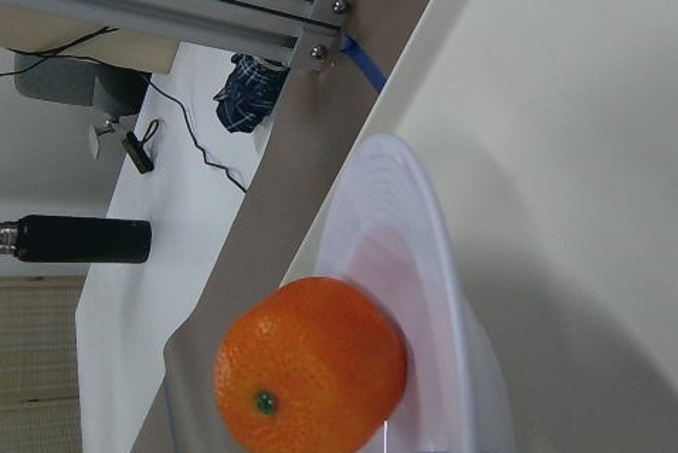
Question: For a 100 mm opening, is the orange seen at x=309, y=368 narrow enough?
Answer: yes

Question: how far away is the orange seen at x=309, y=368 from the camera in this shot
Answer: about 196 mm

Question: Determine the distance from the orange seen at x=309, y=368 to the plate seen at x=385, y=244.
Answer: about 50 mm

